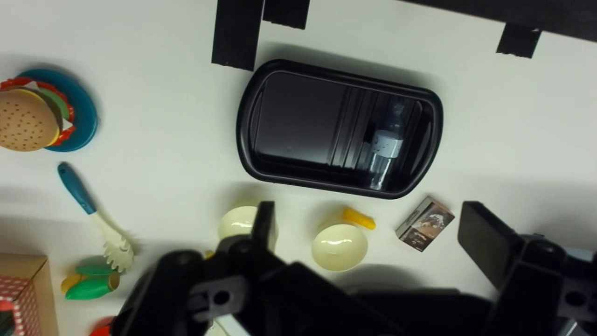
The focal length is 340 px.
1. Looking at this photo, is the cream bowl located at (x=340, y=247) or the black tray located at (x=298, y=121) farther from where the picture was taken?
cream bowl
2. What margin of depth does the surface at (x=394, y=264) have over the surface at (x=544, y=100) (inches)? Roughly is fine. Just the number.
4
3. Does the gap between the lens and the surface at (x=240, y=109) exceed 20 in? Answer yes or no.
No
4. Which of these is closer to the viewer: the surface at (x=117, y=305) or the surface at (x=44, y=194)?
surface at (x=44, y=194)
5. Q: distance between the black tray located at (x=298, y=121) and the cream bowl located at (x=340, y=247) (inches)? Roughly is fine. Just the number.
8
